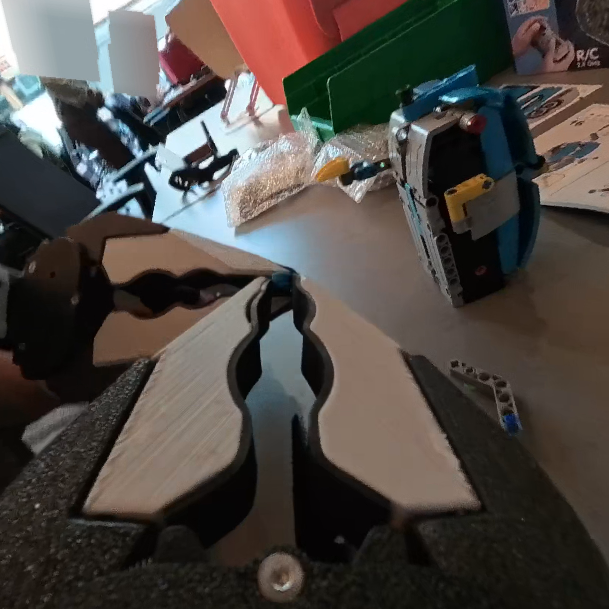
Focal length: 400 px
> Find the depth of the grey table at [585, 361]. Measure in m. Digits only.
0.200
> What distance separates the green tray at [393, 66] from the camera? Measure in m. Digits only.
0.486
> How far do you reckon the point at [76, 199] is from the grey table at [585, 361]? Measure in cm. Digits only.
155.0
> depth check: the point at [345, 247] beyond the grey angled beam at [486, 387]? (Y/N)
Y
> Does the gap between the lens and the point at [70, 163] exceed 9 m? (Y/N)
N
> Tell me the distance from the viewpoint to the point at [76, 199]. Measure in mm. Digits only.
1376
